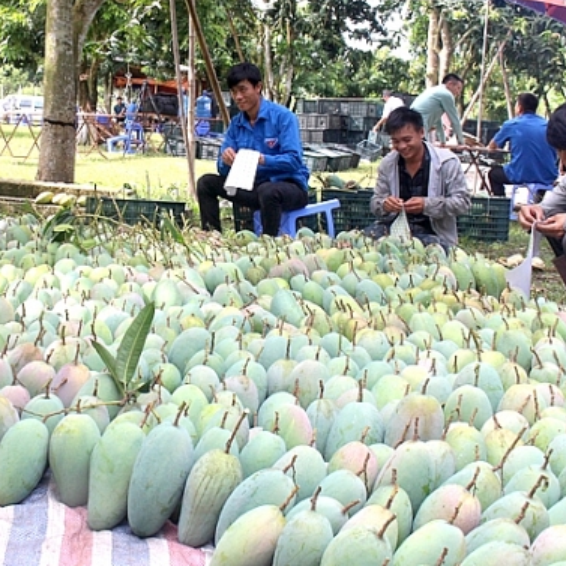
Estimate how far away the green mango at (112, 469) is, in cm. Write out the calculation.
Edge pixels: (124, 420), (98, 530)
Real size ≈ 18.8 cm
Apparent size = √((124 - 98)² + (530 - 420)²) = 113 px
Focal length ≈ 830 px
Distance = focal length · real size / apparent size = 830 · 18.8 / 113 = 138.1 cm
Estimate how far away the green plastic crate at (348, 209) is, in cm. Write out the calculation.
Edge pixels: (320, 193), (373, 193)
Real size ≈ 32.6 cm
Apparent size = 373 - 320 = 53 px
Distance = focal length · real size / apparent size = 830 · 32.6 / 53 = 510.5 cm
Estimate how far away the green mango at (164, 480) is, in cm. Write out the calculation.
Edge pixels: (177, 426), (138, 536)
Real size ≈ 19.1 cm
Apparent size = √((177 - 138)² + (536 - 426)²) = 117 px
Distance = focal length · real size / apparent size = 830 · 19.1 / 117 = 135.5 cm
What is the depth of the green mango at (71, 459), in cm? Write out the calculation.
Edge pixels: (81, 413), (62, 503)
Real size ≈ 15.8 cm
Apparent size = √((81 - 62)² + (503 - 413)²) = 92 px
Distance = focal length · real size / apparent size = 830 · 15.8 / 92 = 142.5 cm
